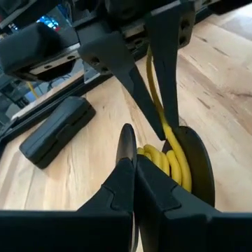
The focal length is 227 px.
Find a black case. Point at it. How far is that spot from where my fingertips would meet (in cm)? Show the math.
Where the fingertips would meet: at (134, 167), depth ≈ 11.0 cm
Black case: at (56, 131), depth ≈ 42.3 cm
Ahead = object depth - fingertip depth = 42.3 - 11.0 = 31.3 cm
Right of the fingertips ≈ -11.5 cm
Down from the fingertips ≈ -1.3 cm
Total distance = sqrt(ahead^2 + right^2 + down^2) = sqrt(31.3^2 + (-11.5)^2 + (-1.3)^2) = 33.4 cm
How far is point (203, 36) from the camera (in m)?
0.438
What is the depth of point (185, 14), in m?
0.132
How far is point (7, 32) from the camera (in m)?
0.862
